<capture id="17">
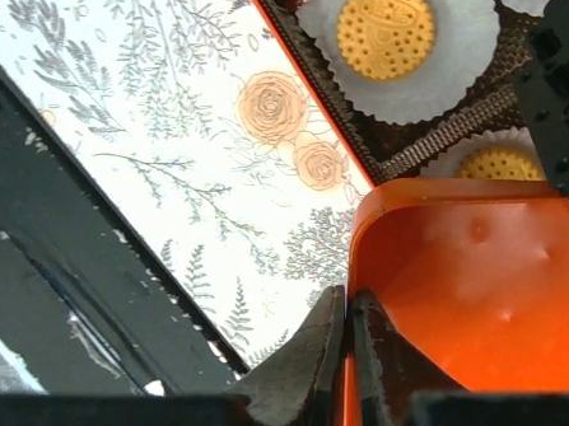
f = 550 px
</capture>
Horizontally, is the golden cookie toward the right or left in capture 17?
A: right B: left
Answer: A
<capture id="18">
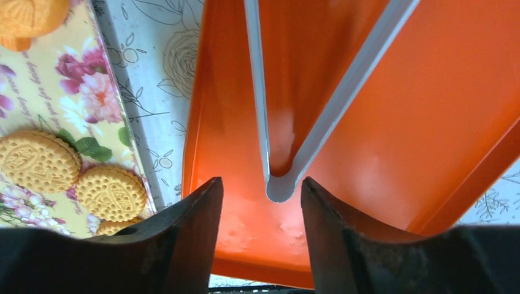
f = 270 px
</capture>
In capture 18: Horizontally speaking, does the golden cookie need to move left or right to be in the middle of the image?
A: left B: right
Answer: B
